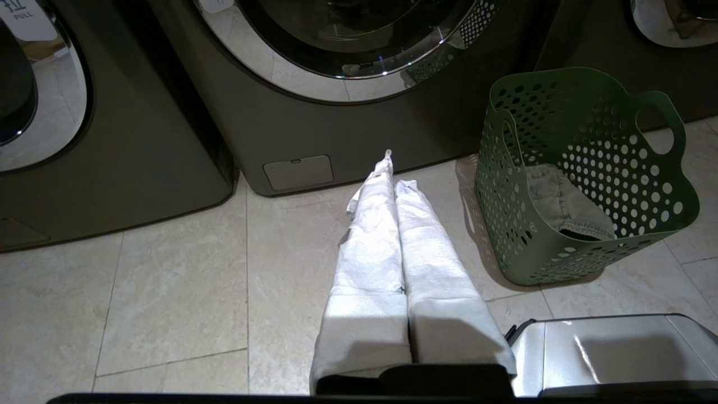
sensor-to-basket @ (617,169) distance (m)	0.696
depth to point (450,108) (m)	0.801
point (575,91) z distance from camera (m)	0.748
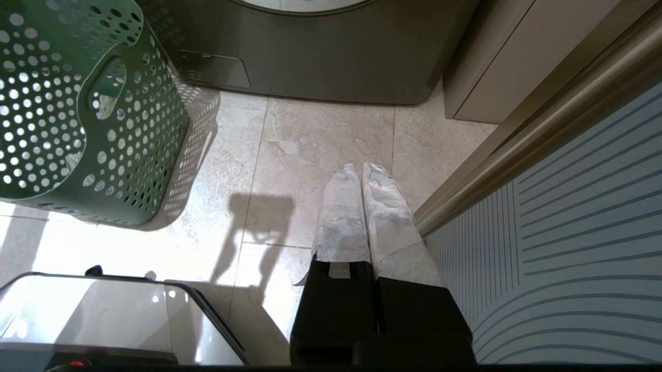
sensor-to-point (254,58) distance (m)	0.702
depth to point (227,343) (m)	0.447
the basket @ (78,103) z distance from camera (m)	0.442
